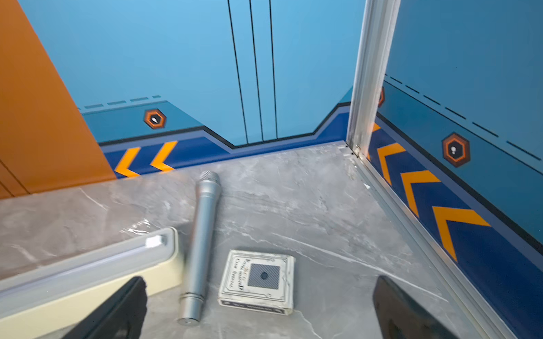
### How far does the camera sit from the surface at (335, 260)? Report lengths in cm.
34.9

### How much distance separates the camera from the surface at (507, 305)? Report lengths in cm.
30.6

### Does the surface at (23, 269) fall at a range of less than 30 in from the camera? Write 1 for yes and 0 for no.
1

